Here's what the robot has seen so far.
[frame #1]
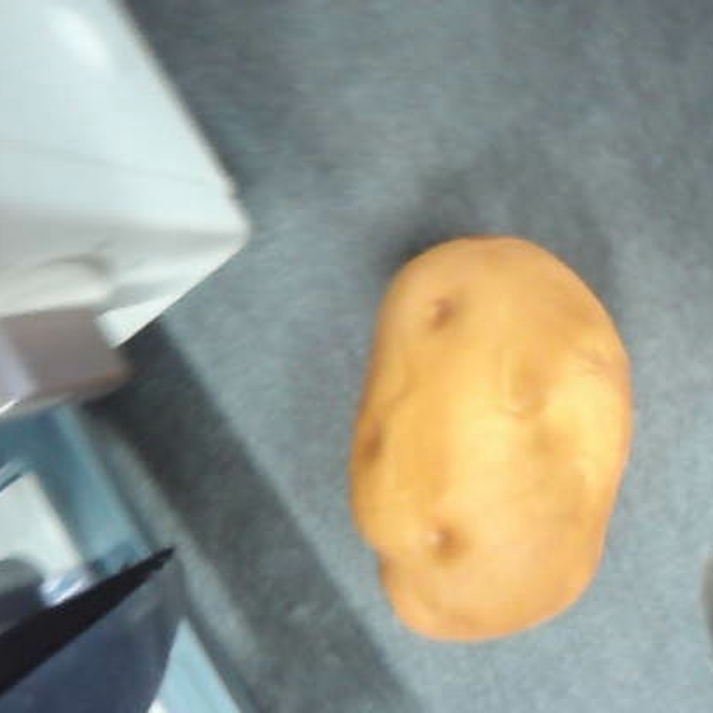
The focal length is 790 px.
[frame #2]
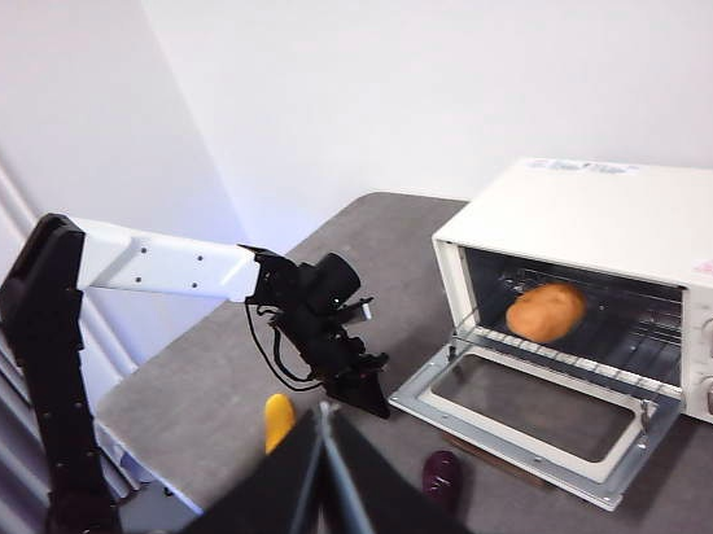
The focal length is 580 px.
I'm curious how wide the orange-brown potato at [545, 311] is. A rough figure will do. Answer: ~6 cm
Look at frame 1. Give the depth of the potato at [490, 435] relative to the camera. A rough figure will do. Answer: ~16 cm
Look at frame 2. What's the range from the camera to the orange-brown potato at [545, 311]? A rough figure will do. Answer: ~68 cm
